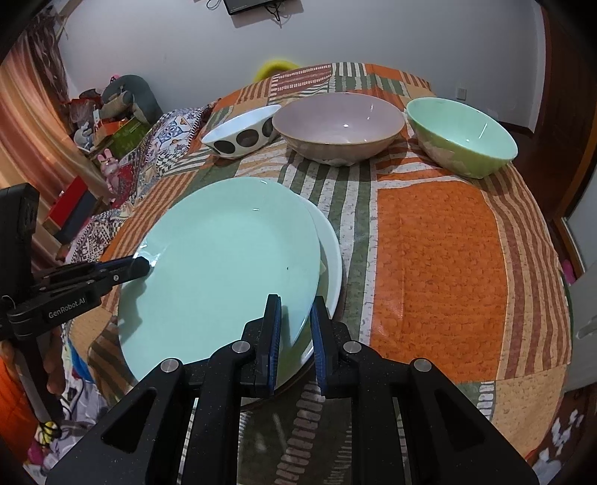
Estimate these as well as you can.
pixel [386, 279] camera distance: 15 cm
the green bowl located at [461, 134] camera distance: 22 cm
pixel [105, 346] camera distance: 18 cm
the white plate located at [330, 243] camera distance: 15 cm
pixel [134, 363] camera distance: 12 cm
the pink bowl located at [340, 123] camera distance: 29 cm
